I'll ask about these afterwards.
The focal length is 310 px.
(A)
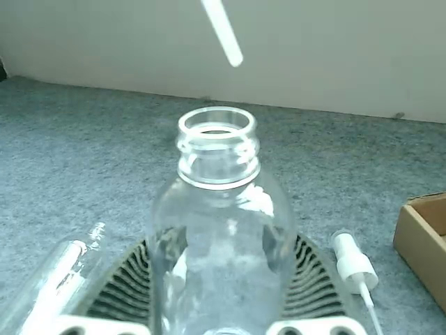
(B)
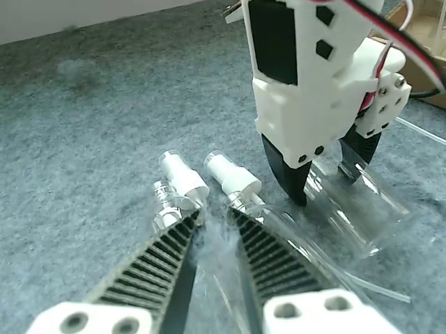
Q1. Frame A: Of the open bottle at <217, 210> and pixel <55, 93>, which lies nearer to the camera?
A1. open bottle at <217, 210>

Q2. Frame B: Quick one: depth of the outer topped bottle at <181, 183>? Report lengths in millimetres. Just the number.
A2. 212

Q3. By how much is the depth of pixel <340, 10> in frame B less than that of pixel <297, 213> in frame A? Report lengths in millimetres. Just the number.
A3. 163

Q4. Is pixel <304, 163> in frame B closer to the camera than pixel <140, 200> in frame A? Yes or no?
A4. yes

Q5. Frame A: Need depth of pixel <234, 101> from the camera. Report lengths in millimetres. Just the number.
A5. 483

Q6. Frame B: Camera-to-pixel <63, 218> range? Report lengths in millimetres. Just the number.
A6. 224

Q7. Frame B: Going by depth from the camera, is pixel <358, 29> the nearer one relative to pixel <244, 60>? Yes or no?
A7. yes

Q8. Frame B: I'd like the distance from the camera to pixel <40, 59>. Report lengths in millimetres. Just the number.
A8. 357

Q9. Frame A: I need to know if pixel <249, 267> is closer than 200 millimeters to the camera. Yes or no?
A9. yes

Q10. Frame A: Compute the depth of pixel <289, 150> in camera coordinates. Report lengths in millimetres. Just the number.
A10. 361

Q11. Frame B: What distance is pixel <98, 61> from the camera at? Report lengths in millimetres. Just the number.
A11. 345

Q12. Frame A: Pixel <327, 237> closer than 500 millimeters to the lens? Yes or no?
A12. yes

